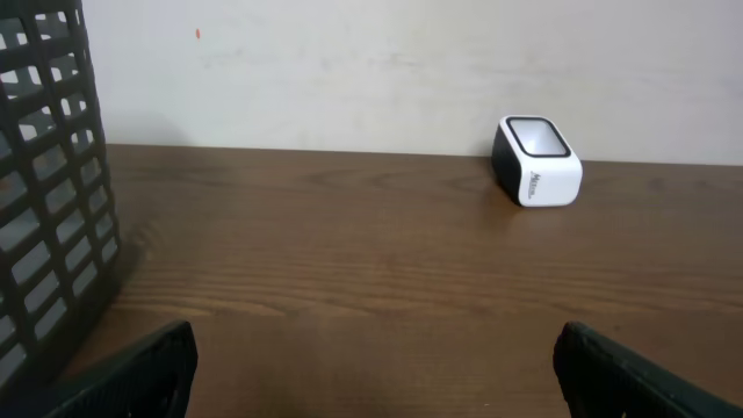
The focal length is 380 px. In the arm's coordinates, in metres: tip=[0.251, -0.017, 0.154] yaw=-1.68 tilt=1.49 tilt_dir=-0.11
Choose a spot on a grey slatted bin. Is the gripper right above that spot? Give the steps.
Grey slatted bin: at (60, 243)
Going straight down, the gripper lands: below the picture
Gap right in the picture ~ -0.187 m
Gap up in the picture ~ 0.120 m
Picture right, in the arm's axes = (cos(yaw), sin(yaw)) = (cos(-1.68), sin(-1.68)) = (-0.109, -0.994)
Picture up, in the arm's axes = (-sin(yaw), cos(yaw)) = (0.994, -0.109)
Move = gap right * picture right + gap up * picture up = -0.187 * (-0.109, -0.994) + 0.120 * (0.994, -0.109) = (0.140, 0.173) m
New position = tip + move = (0.251, -0.017) + (0.140, 0.173) = (0.391, 0.156) m
Distance to move = sqrt(0.140**2 + 0.173**2) = 0.223 m
Lined up (within 0.02 m)? 0.223 >= 0.02, so no
